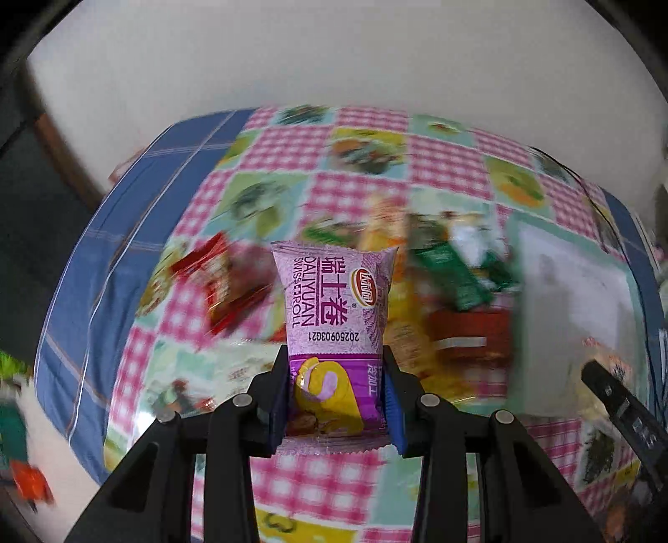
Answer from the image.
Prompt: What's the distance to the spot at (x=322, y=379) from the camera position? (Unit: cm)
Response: roughly 8.8 centimeters

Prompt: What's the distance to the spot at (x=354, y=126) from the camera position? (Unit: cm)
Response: roughly 35.4 centimeters

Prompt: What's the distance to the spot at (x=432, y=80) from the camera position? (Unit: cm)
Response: roughly 31.4 centimeters

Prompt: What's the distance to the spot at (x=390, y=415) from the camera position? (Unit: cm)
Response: roughly 8.2 centimeters

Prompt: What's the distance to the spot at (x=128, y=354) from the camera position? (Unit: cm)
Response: roughly 21.3 centimeters

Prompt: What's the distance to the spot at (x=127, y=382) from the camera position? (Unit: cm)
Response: roughly 19.9 centimeters

